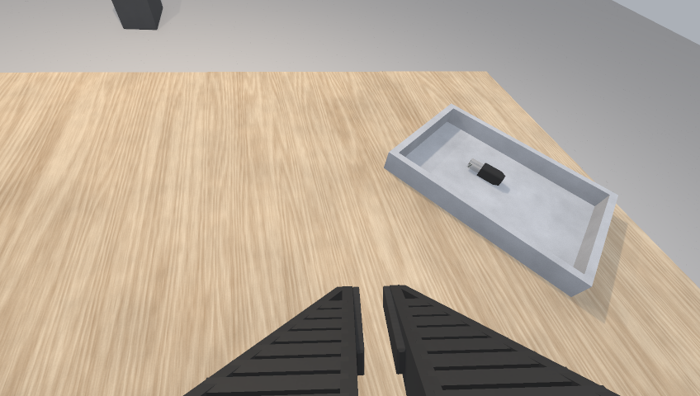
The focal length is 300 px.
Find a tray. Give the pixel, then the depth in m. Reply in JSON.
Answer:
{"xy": [518, 200], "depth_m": 0.337}

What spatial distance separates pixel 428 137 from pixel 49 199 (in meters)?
0.394

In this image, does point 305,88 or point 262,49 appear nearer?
point 305,88

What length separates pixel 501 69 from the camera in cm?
209.7

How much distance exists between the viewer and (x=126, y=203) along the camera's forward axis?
26.8cm

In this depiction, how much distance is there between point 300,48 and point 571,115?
68.78 inches

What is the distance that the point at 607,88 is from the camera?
2151 millimetres

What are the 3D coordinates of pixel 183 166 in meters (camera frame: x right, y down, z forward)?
(-0.170, -0.033, 0.303)

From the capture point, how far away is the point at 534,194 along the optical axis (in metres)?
0.347

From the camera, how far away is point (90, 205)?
261 millimetres

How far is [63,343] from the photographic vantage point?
196 mm

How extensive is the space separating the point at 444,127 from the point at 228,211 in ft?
0.971

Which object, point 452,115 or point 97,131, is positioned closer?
point 97,131

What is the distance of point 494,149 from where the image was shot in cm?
39.0

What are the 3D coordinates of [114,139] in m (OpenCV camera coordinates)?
(-0.249, -0.061, 0.312)

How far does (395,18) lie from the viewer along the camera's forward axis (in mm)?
2415

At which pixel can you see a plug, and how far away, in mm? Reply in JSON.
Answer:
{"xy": [486, 172], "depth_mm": 341}

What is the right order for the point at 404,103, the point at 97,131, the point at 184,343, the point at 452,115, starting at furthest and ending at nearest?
the point at 404,103 > the point at 452,115 > the point at 97,131 > the point at 184,343

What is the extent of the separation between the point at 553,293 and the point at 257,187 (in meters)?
0.299
